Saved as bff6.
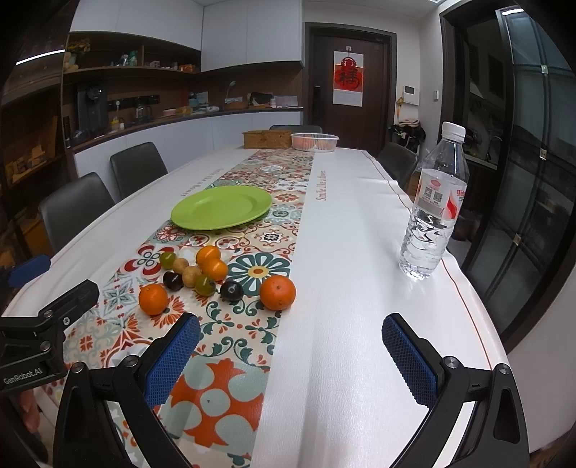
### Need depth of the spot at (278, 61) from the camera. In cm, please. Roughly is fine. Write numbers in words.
one hundred fifty centimetres

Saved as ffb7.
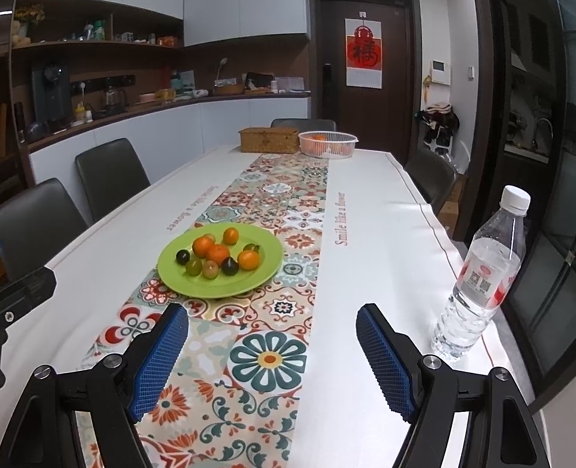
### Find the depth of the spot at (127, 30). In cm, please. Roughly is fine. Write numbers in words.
one hundred twenty-nine centimetres

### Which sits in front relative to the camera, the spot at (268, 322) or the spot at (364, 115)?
the spot at (268, 322)

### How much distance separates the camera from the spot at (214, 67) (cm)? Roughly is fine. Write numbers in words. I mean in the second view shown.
two hundred four centimetres

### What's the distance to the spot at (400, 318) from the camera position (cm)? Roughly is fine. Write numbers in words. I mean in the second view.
thirty-five centimetres

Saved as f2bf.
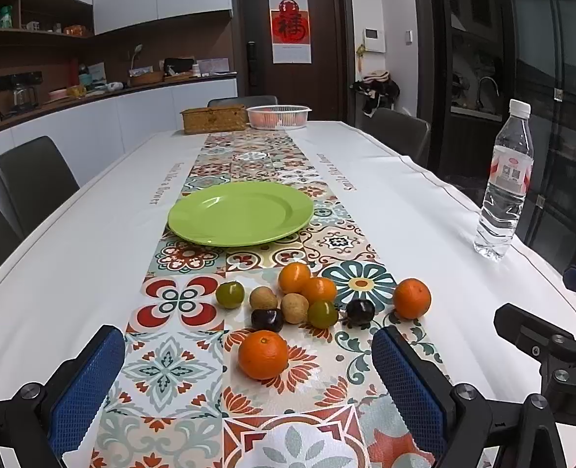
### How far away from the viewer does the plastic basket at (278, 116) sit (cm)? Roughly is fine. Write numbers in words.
one hundred twelve centimetres

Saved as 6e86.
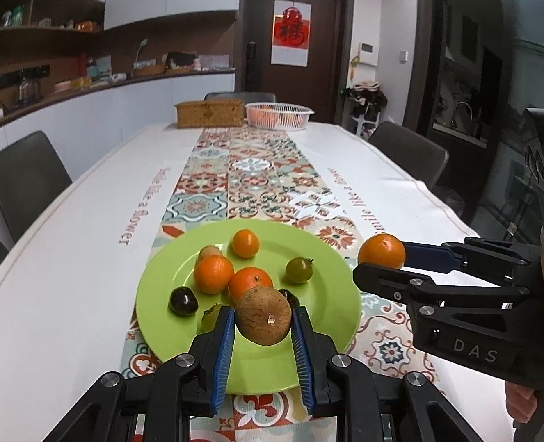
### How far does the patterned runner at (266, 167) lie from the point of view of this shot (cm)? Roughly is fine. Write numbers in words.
fifty-five centimetres

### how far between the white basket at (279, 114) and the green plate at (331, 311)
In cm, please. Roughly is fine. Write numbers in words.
seventy-nine centimetres

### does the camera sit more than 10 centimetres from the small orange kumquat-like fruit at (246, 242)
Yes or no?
yes

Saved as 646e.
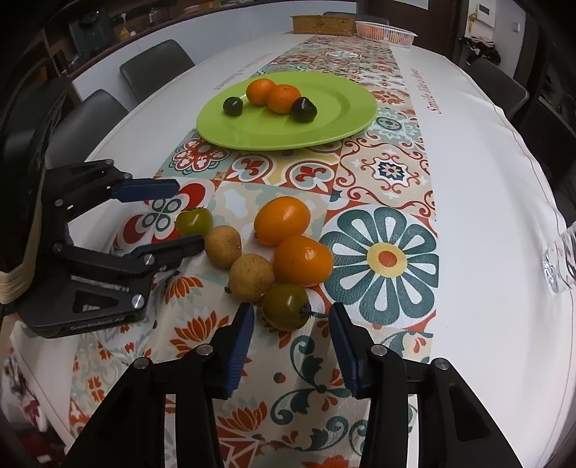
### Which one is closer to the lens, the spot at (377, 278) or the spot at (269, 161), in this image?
the spot at (377, 278)

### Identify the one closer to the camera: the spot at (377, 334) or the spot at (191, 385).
the spot at (191, 385)

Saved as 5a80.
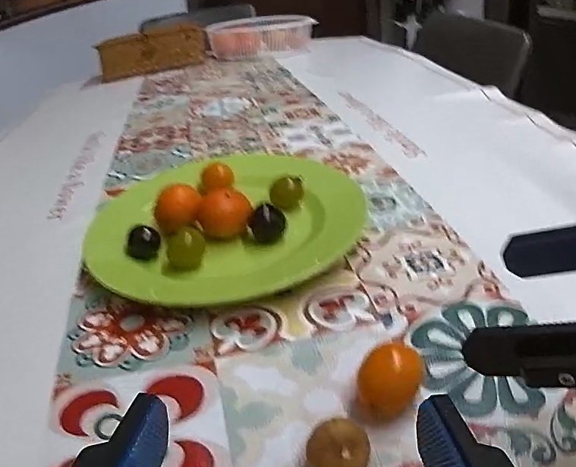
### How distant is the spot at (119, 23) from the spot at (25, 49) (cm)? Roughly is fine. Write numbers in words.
forty-three centimetres

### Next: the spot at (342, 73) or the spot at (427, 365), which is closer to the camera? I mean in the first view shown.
the spot at (427, 365)

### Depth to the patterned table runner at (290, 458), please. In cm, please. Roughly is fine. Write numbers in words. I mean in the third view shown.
sixteen centimetres

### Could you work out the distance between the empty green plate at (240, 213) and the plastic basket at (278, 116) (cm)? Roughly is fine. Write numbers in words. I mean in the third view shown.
seventy-eight centimetres

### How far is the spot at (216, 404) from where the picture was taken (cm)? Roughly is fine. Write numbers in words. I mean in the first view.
fifteen centimetres

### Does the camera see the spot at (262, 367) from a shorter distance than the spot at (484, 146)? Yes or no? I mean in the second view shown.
yes

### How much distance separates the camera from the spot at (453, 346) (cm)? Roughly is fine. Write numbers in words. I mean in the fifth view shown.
eleven centimetres

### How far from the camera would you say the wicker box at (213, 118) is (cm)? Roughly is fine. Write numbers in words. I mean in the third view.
one hundred eleven centimetres

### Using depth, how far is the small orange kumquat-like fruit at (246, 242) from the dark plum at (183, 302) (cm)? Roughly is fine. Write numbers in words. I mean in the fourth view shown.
ten centimetres

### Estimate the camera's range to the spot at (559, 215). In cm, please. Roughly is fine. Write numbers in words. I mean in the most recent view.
thirty-six centimetres

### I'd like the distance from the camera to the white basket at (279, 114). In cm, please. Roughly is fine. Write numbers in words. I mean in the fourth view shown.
eighty-six centimetres

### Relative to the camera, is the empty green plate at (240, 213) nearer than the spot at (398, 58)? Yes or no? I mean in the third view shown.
yes

